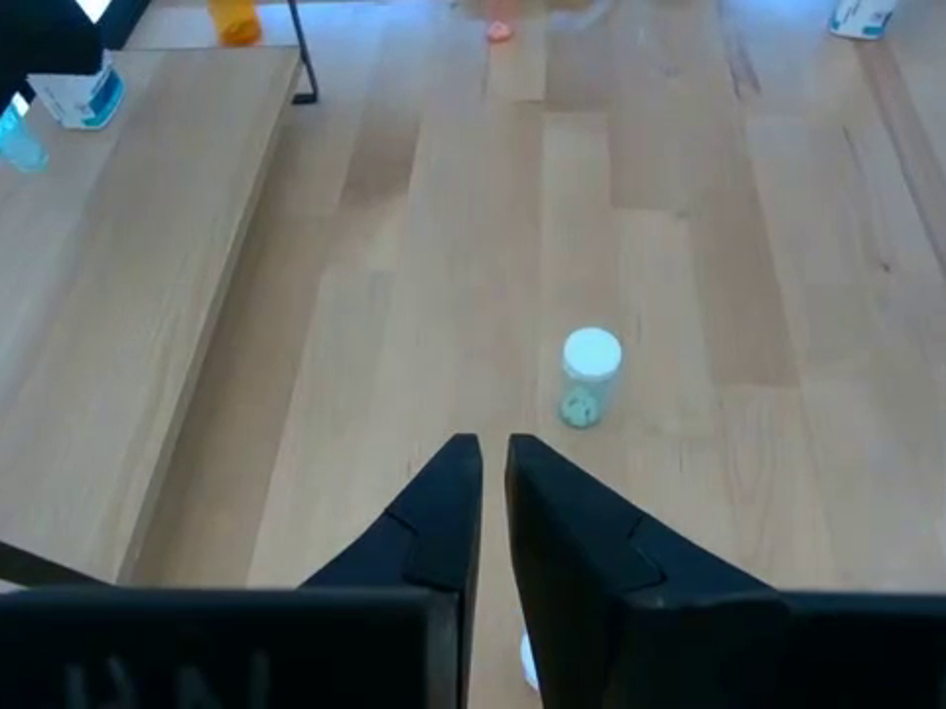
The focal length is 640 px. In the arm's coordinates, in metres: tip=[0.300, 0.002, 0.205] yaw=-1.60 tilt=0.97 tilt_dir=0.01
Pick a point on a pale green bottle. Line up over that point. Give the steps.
Pale green bottle: pixel (590, 375)
Where the gripper would land: (490, 680)
Error right in the picture ≈ 0.052 m
Error up in the picture ≈ 0.117 m
Picture right, in the arm's axes = (cos(yaw), sin(yaw)) = (cos(-1.60), sin(-1.60)) = (-0.029, -1.000)
Picture up, in the arm's axes = (-sin(yaw), cos(yaw)) = (1.000, -0.029)
Move = error right * picture right + error up * picture up = 0.052 * (-0.029, -1.000) + 0.117 * (1.000, -0.029) = (0.115, -0.055) m
Target = tip + move = (0.300, 0.002) + (0.115, -0.055) = (0.415, -0.053) m
Length of the move = sqrt(0.115^2 + (-0.055)^2) = 0.127 m
Lined up already (within 0.02 m)? 0.127 >= 0.02, so no
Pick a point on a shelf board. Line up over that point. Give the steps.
Shelf board: pixel (93, 335)
Where the gripper would land: (490, 680)
Error right in the picture ≈ -0.210 m
Error up in the picture ≈ 0.168 m
Picture right, in the arm's axes = (cos(yaw), sin(yaw)) = (cos(-1.60), sin(-1.60)) = (-0.029, -1.000)
Picture up, in the arm's axes = (-sin(yaw), cos(yaw)) = (1.000, -0.029)
Move = error right * picture right + error up * picture up = -0.210 * (-0.029, -1.000) + 0.168 * (1.000, -0.029) = (0.174, 0.205) m
Target = tip + move = (0.300, 0.002) + (0.174, 0.205) = (0.474, 0.207) m
Length of the move = sqrt(0.174^2 + 0.205^2) = 0.269 m
Lined up already (within 0.02 m)? 0.269 >= 0.02, so no
